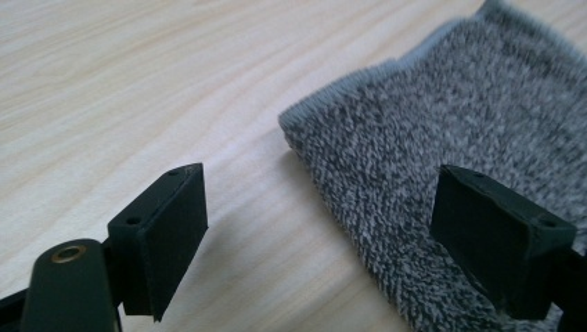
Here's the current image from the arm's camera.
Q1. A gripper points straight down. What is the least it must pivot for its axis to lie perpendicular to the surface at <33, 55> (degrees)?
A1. 0

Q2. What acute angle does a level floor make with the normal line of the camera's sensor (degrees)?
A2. 64

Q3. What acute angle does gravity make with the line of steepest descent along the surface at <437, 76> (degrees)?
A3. 89

